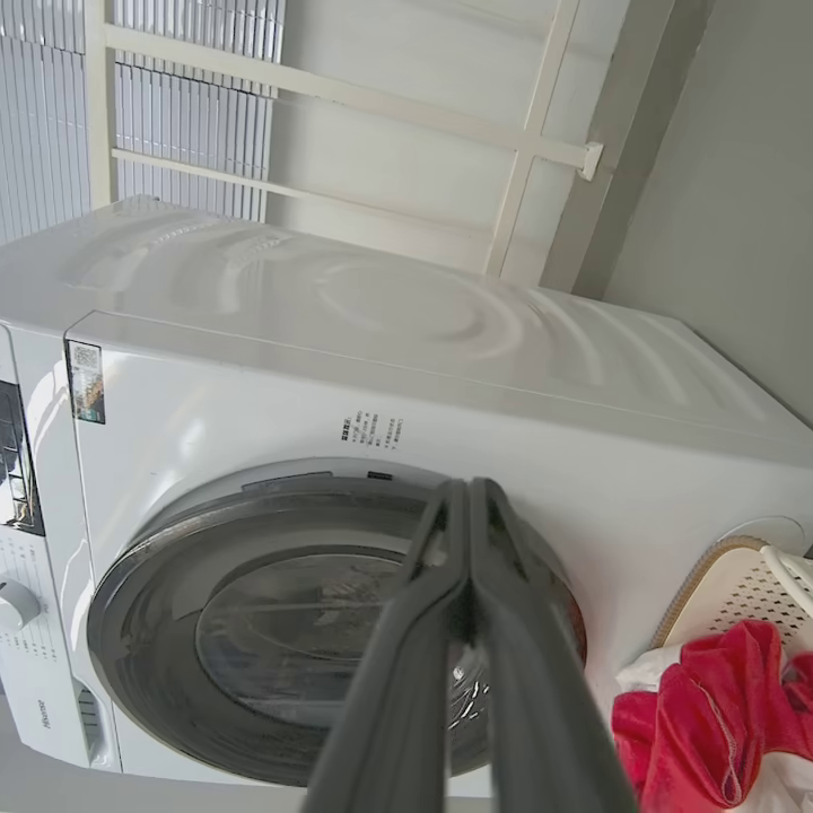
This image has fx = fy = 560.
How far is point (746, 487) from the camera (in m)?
0.49
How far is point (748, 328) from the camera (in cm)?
71.2
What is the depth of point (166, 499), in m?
0.46
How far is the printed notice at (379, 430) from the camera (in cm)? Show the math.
Physical span ~ 4.6 cm
Endpoints: (343, 424), (401, 434)
Apparent span = sqrt((401 - 343)**2 + (434 - 424)**2) = 59 px
Depth = focal length * physical span / apparent span = 560 * 4.6 / 59 = 43.7 cm
